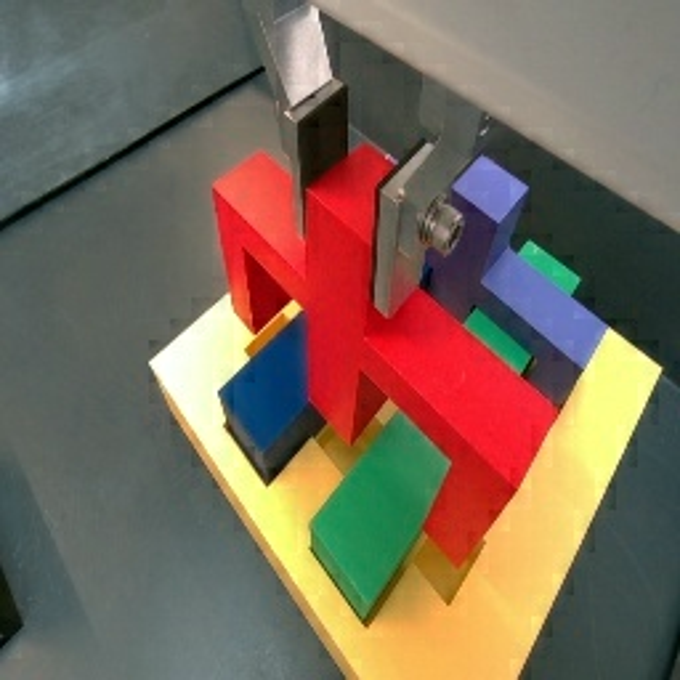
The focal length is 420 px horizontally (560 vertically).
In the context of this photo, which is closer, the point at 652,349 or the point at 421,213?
the point at 421,213

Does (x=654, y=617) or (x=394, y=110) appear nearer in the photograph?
(x=654, y=617)

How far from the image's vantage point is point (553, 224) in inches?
13.63

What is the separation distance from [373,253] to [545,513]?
0.540 feet

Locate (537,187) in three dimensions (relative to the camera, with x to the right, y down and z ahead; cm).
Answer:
(17.2, -9.6, 34.4)

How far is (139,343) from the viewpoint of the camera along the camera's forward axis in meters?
0.33

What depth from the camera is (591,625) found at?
0.802ft

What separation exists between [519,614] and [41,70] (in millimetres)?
507

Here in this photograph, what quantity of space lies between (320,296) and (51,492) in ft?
0.77

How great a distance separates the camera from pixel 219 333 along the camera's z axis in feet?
0.88

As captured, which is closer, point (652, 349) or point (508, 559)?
point (508, 559)

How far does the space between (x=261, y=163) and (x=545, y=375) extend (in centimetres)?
17.4

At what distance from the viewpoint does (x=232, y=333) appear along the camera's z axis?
267 millimetres

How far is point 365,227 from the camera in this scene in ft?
0.42

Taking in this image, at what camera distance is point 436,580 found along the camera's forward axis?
0.684 feet

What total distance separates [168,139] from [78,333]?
0.20 meters

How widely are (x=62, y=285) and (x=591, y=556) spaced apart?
428 millimetres

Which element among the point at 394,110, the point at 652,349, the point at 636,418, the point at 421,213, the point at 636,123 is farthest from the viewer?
the point at 394,110

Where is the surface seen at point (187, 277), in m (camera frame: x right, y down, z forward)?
(-0.126, -0.040, 0.358)

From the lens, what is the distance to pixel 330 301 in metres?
0.15

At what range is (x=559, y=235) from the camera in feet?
1.14

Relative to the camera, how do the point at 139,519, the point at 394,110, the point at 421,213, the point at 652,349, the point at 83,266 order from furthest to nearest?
the point at 394,110, the point at 83,266, the point at 652,349, the point at 139,519, the point at 421,213

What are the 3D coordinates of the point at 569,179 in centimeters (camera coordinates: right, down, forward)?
(18.7, -9.5, 32.3)
